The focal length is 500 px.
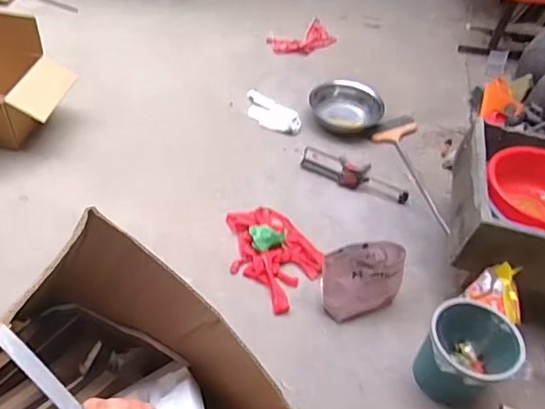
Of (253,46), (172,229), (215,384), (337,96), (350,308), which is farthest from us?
(253,46)

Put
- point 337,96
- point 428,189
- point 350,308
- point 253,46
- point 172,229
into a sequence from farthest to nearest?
point 253,46, point 337,96, point 428,189, point 172,229, point 350,308

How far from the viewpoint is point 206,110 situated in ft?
7.75

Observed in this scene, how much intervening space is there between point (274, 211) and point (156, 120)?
703 mm

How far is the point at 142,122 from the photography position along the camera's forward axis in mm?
2208

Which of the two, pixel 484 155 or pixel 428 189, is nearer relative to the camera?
pixel 484 155

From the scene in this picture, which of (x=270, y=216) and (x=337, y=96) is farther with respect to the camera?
(x=337, y=96)

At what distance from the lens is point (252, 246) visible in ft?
6.09

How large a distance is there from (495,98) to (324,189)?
0.94m

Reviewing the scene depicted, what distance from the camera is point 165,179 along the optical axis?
2133mm

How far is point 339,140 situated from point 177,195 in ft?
2.73

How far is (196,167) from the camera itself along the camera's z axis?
2163 mm

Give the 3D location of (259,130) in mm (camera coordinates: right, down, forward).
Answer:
(-62, -339, 2309)

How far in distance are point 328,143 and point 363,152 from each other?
16.5 cm

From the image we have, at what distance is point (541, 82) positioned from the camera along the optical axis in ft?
8.11

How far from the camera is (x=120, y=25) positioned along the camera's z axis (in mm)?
2694

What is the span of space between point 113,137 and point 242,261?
840mm

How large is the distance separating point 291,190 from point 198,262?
1.753 feet

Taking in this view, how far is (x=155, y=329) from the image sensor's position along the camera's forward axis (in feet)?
2.49

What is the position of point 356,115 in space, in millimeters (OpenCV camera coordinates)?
(393, -416, 2403)

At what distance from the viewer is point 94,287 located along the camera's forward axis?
77.8 cm

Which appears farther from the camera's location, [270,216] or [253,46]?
[253,46]

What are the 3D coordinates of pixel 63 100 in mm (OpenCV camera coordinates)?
(-912, -455, 2115)
